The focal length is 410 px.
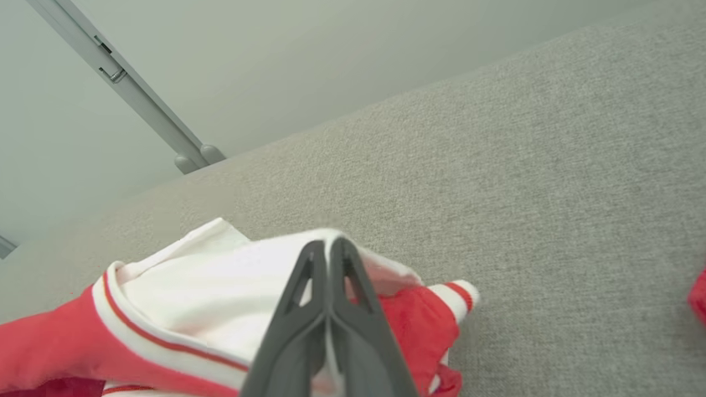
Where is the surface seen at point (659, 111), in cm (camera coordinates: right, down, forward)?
(14.0, -3.9, 20.0)

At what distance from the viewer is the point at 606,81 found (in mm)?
227

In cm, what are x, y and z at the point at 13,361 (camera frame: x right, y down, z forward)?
(-17.5, 8.4, 19.1)

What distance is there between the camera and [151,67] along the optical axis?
67.0cm

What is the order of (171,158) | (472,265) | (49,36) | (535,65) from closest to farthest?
(472,265), (535,65), (49,36), (171,158)

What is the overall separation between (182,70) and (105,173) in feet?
1.238

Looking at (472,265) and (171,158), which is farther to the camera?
(171,158)

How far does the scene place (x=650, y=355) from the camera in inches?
5.30

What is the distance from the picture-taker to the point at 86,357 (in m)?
0.159

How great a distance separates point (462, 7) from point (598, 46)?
31.6 cm

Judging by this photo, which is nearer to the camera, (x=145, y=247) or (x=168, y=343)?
(x=168, y=343)

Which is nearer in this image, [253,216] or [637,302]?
[637,302]

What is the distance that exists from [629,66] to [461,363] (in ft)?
0.592

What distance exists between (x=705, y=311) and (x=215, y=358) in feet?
0.481

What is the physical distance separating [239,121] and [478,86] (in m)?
0.535

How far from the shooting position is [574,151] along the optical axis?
0.675 feet

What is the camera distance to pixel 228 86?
0.677 metres

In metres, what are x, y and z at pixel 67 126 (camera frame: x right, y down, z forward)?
(-0.577, -0.147, 0.785)

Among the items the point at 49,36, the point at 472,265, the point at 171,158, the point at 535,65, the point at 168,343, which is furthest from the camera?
the point at 171,158

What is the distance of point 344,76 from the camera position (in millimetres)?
629

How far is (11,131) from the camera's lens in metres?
0.816

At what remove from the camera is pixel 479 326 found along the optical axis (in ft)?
0.539

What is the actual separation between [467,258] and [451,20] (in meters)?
0.440
